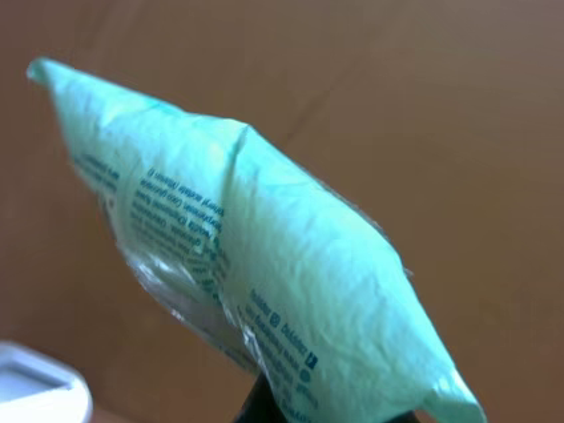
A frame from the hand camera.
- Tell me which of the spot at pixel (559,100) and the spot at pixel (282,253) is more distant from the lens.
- The spot at pixel (559,100)
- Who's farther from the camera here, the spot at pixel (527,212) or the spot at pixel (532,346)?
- The spot at pixel (532,346)
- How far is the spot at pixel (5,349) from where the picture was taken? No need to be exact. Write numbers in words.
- Thirty-three centimetres
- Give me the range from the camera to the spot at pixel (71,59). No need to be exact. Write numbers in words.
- Thirty-one centimetres
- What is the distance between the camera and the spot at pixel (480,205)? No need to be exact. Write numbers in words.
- Thirty-three centimetres
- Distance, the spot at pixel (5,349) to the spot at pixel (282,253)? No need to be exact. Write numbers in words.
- Thirty-four centimetres
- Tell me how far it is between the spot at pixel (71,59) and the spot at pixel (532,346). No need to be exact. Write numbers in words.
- Forty-five centimetres
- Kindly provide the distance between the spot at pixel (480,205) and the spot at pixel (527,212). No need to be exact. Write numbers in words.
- Four centimetres
